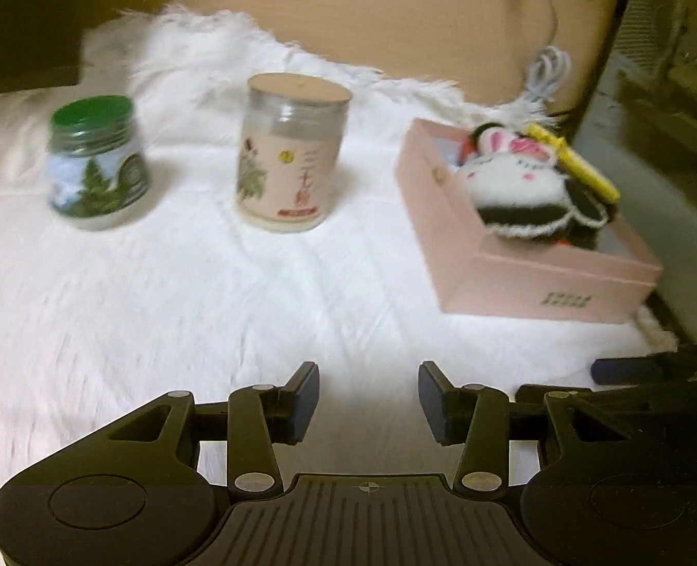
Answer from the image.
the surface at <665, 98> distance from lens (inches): 11
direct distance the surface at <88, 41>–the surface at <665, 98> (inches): 25
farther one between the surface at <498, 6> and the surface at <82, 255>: surface at <498, 6>
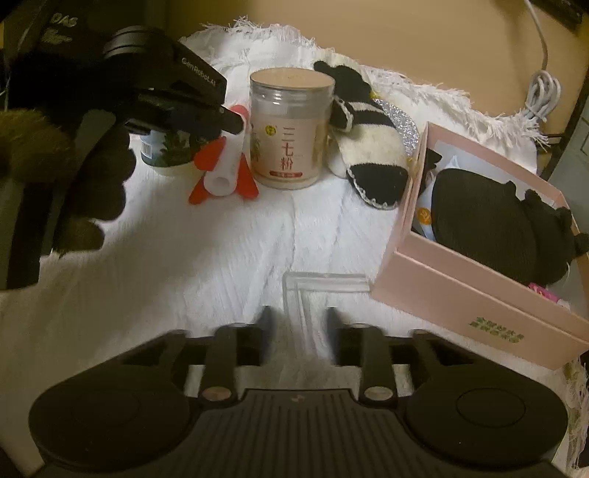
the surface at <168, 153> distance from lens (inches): 9
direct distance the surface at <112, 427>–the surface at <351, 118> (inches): 10
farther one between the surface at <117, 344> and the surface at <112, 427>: surface at <117, 344>
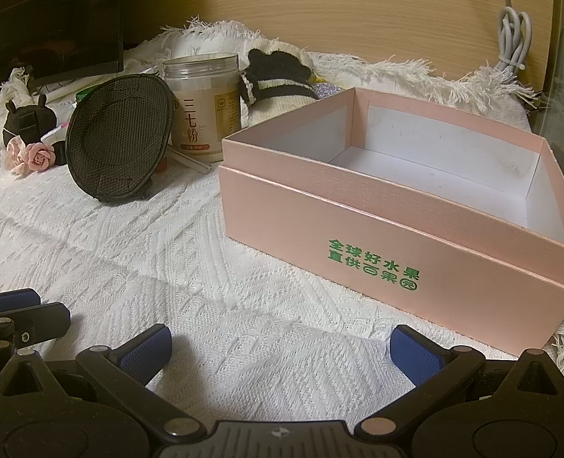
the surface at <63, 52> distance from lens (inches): 17
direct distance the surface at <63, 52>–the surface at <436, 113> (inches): 23
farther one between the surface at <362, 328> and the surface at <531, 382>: surface at <362, 328>
